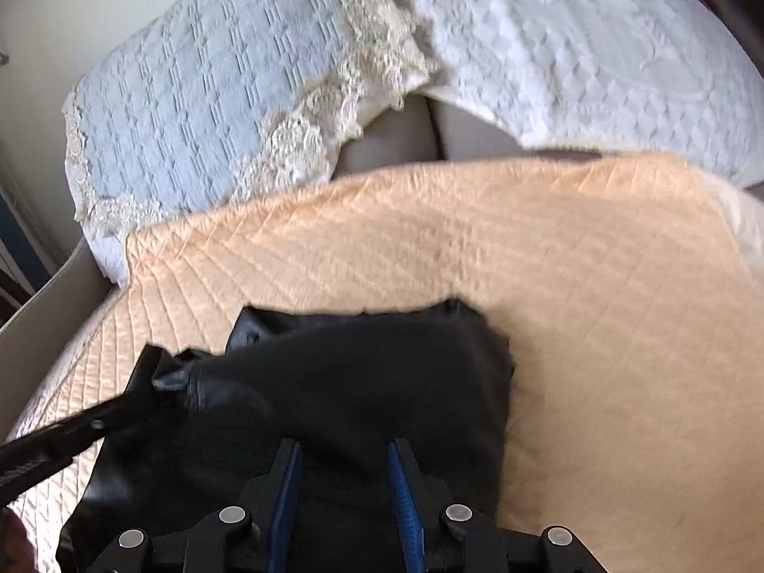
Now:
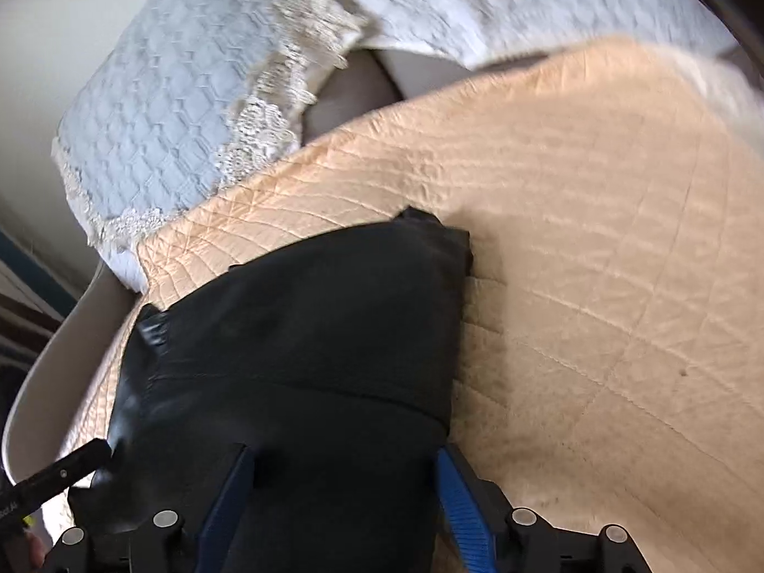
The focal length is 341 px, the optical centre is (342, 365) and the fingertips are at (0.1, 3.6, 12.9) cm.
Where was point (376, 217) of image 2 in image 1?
[412, 289]
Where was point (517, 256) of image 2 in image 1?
[557, 380]
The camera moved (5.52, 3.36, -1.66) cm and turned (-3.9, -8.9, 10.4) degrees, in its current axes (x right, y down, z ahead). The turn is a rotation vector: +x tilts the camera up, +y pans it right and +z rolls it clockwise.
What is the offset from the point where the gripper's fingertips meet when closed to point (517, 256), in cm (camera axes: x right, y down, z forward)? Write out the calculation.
In image 1: (557, 380)
Lens distortion: too large to triangulate
Depth ~ 17.1 cm
Right of the camera ~ 10.1 cm
Down from the camera ~ -6.3 cm
Offset = (right, down, depth) - fingertips = (10.1, -6.3, 17.1) - (0.1, 3.6, 12.9) = (10.0, -9.9, 4.2) cm
Between the fingers? no
